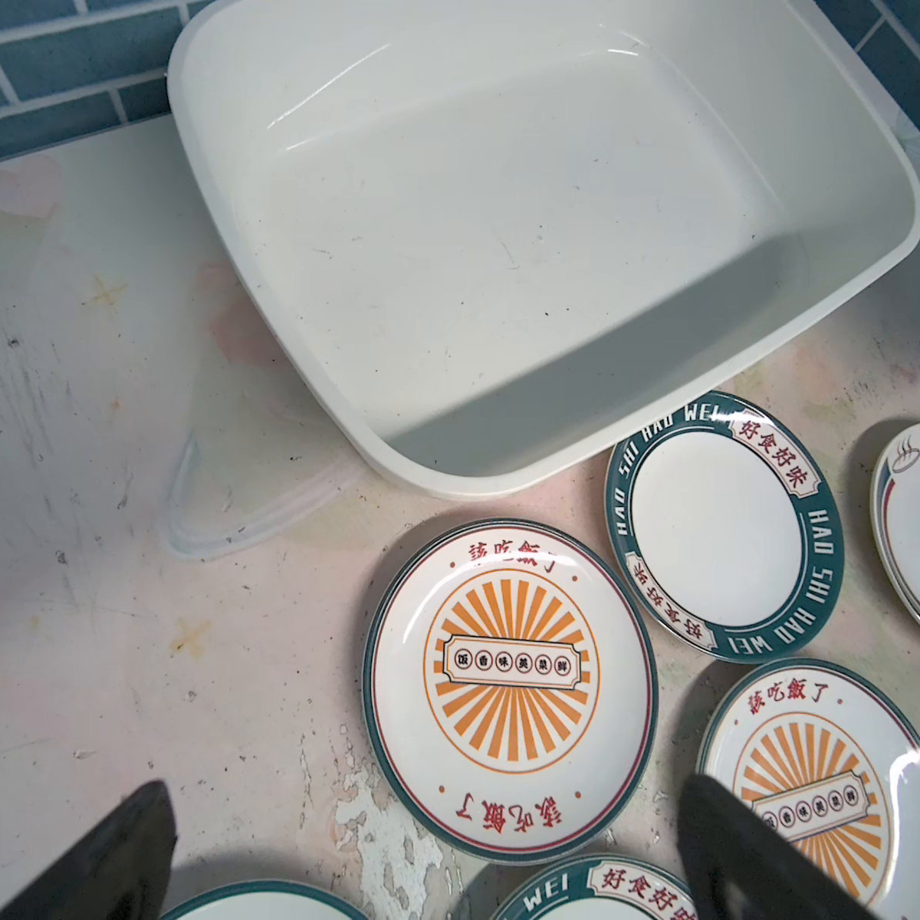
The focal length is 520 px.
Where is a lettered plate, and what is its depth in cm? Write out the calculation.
Pixel: (507, 672)
Opposite edges: (363, 690), (656, 690)
Size in pixels = 656 - 363 = 293 px
Real size ≈ 17.8 cm
Depth = focal length · real size / size in pixels = 520 · 17.8 / 293 = 31.6 cm
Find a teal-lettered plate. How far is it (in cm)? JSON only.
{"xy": [721, 506], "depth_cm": 37.4}
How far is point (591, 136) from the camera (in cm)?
43.3
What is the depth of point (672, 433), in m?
0.373
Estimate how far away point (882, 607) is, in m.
0.382
